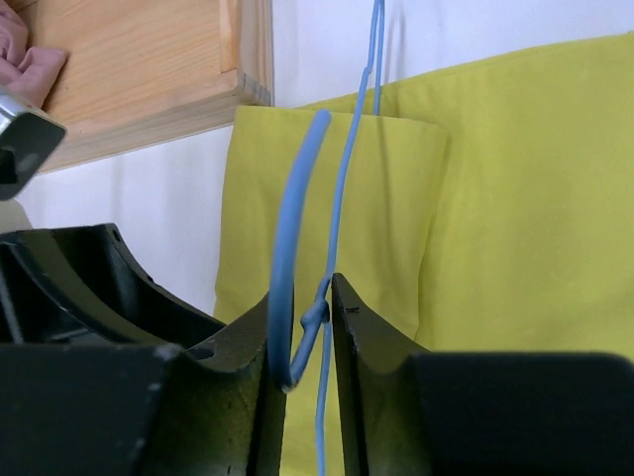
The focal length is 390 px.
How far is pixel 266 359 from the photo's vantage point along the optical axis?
0.260ft

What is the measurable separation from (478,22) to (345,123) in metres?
0.116

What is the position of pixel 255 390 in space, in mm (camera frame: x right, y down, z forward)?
(-10, 25, 63)

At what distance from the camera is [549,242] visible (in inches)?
8.56

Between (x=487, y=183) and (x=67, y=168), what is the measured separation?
1.471 ft

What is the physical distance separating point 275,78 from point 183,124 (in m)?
0.091

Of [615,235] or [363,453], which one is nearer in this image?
[363,453]

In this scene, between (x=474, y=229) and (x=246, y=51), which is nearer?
(x=474, y=229)

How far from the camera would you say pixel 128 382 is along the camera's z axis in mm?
32

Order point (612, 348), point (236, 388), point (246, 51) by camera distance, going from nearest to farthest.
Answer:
1. point (236, 388)
2. point (612, 348)
3. point (246, 51)

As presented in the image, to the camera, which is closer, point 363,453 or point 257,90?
point 363,453

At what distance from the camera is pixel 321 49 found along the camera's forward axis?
0.315 m

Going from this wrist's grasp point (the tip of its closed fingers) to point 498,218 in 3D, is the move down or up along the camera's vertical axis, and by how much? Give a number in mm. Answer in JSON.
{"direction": "up", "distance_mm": 29}

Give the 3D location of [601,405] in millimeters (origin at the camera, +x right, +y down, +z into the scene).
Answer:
(23, 13, 31)

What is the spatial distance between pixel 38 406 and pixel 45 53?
0.563 m

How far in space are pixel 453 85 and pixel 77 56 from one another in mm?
430

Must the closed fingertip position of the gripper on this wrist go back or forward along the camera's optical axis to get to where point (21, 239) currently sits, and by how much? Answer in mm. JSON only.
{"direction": "back", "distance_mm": 26}

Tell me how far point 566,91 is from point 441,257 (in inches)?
4.60

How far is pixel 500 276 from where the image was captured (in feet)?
0.747

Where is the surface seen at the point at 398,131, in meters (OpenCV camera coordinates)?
(0.049, -0.065, 0.237)

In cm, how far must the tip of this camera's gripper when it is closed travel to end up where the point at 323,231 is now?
11.7

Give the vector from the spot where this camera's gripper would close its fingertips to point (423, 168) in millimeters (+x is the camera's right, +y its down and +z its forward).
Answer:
(66, -60, 84)

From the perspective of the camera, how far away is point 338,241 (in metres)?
0.256

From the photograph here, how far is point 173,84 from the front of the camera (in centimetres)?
37.4

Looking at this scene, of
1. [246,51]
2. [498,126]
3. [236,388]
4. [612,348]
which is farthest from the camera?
[246,51]

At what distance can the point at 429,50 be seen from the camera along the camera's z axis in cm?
27.6

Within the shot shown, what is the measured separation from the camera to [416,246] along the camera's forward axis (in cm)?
23.3
